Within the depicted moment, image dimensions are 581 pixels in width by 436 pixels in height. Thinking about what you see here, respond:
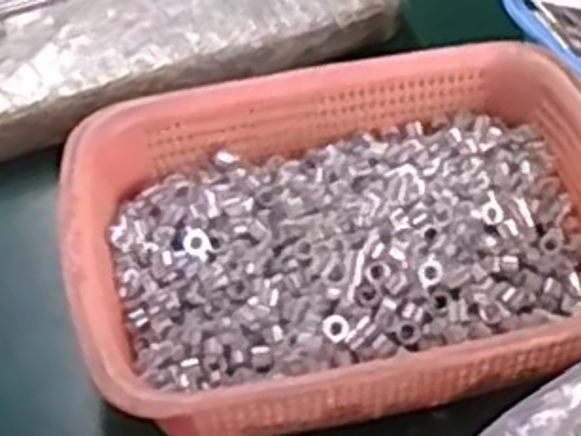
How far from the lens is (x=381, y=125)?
25.87 inches

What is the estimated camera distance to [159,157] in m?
0.636

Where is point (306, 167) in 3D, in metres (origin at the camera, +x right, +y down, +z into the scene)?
(0.010, -0.029, 0.638)

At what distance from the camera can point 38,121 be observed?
0.694 meters

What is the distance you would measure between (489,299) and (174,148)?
0.656 ft

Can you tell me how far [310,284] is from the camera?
0.562 meters

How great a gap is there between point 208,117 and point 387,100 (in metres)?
0.105

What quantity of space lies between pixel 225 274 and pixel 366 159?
0.108m

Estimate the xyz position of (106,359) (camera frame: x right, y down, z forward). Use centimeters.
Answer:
(-8.2, 6.4, 50.4)

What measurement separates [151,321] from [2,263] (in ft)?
0.373

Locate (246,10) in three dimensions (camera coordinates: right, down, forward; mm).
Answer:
(-29, -138, 741)

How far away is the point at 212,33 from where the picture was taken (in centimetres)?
72.1

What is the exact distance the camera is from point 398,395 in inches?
20.91

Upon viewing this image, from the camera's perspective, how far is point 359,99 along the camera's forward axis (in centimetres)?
64.9

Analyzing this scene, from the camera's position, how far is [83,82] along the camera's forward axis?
0.698m

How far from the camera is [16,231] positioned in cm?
65.7

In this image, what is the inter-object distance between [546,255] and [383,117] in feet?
0.435
